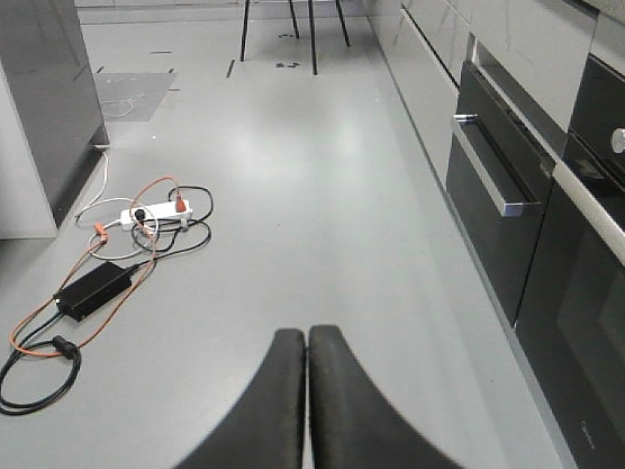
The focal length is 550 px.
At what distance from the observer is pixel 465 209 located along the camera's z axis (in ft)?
5.023

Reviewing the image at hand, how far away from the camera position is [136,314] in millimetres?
1416

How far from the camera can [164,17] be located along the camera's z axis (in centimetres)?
368.2

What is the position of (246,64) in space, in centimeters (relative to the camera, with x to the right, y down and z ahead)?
(-35.6, -91.7, 298.5)

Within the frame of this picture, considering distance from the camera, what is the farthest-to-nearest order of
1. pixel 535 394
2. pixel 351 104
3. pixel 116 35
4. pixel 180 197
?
pixel 116 35, pixel 351 104, pixel 180 197, pixel 535 394

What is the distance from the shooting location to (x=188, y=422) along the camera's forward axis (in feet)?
3.786

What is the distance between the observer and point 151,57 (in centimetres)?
310.6

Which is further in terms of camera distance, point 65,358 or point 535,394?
point 65,358

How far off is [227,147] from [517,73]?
1.299m

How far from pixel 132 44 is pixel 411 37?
189.5cm

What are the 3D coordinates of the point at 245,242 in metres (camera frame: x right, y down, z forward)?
(-0.202, 0.024, 1.671)

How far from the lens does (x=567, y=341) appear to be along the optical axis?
38.57 inches

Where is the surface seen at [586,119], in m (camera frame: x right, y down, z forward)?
(0.416, -0.175, 0.855)

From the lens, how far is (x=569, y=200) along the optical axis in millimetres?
926

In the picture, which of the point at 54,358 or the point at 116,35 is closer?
the point at 54,358

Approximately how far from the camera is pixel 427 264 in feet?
5.157

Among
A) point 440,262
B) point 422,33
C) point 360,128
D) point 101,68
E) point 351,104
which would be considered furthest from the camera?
point 101,68

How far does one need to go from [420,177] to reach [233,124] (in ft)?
2.836

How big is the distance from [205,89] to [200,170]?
819mm

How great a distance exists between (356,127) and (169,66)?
4.077 ft

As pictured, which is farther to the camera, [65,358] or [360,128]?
[360,128]

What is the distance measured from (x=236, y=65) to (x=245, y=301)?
1882mm

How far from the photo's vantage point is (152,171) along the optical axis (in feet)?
6.666
